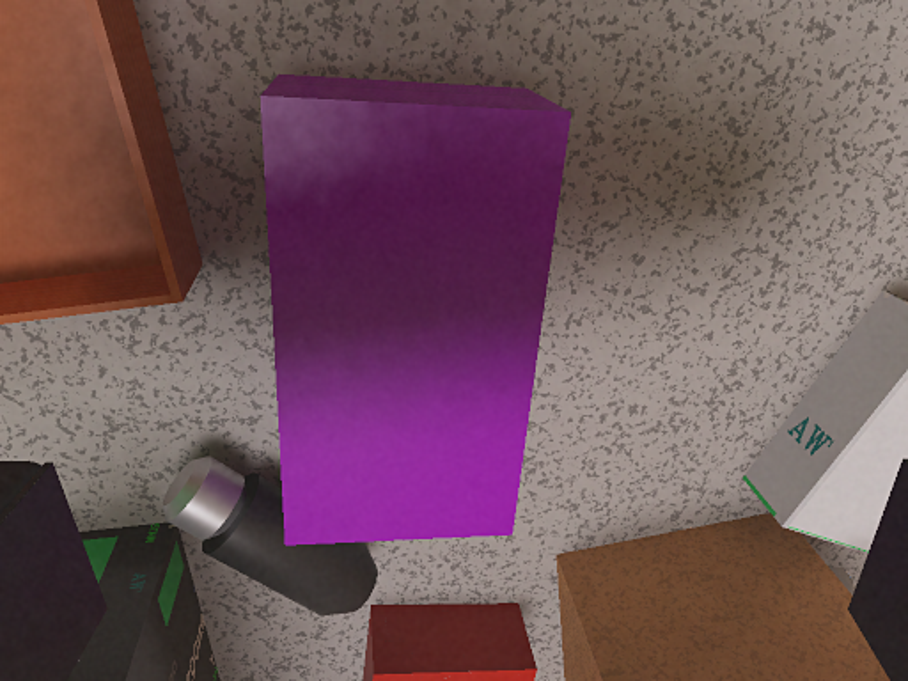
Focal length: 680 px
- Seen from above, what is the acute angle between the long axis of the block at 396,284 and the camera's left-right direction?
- 86°.
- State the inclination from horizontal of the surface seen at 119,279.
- 90°.
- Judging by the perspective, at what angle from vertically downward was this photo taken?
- 28°.
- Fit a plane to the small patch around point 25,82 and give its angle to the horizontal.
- 0°.
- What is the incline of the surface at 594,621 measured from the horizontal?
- 90°.
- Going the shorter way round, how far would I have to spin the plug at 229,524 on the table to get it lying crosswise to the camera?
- 45°.
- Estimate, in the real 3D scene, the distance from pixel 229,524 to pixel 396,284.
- 0.075 m.
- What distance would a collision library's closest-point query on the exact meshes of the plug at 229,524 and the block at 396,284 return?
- 0.005 m.
